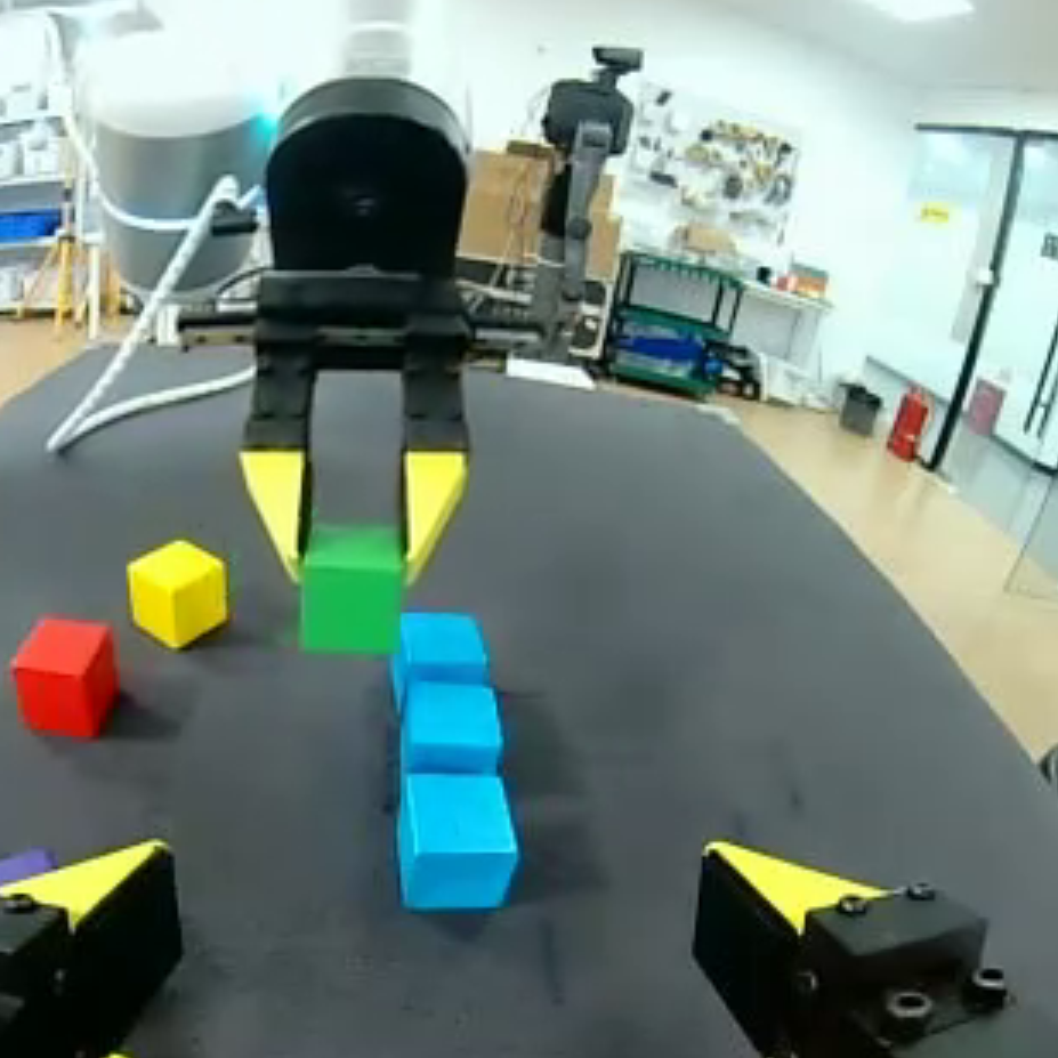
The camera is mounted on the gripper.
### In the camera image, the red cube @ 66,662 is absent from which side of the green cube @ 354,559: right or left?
right

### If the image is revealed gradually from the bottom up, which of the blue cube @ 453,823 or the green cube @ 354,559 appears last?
the green cube

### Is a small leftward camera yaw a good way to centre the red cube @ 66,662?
yes

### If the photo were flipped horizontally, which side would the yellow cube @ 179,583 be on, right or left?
right

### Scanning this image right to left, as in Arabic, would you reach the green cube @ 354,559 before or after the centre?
after

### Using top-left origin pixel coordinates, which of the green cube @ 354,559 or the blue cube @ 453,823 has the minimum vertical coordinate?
the green cube

